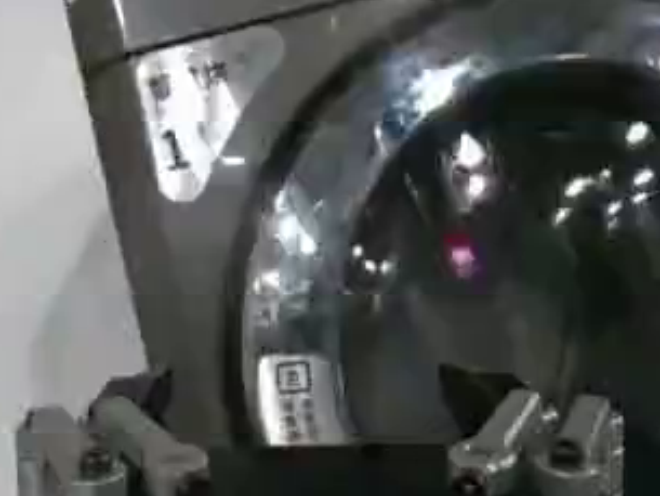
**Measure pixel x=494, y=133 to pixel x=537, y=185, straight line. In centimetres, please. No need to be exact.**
Best guess: 6 centimetres.

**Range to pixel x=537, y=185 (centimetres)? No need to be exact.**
60 centimetres.

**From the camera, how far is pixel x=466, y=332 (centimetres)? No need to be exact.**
I'd say 61 centimetres.

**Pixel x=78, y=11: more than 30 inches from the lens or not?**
no

